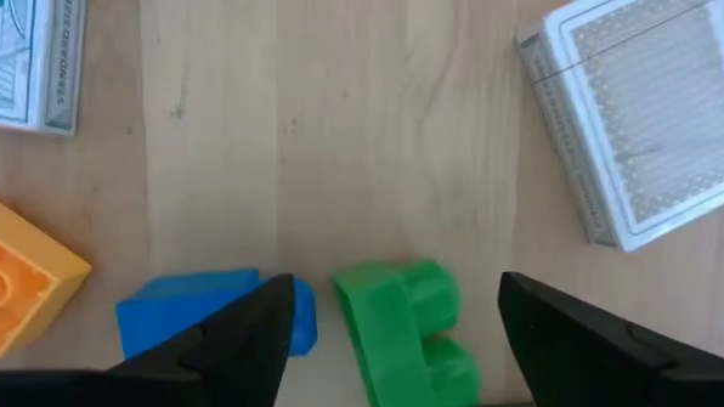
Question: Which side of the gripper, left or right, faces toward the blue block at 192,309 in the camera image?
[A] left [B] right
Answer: A

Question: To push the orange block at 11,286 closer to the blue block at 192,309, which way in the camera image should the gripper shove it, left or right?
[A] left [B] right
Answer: B

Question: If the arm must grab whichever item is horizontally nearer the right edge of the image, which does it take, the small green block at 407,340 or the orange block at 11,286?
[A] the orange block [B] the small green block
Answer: B

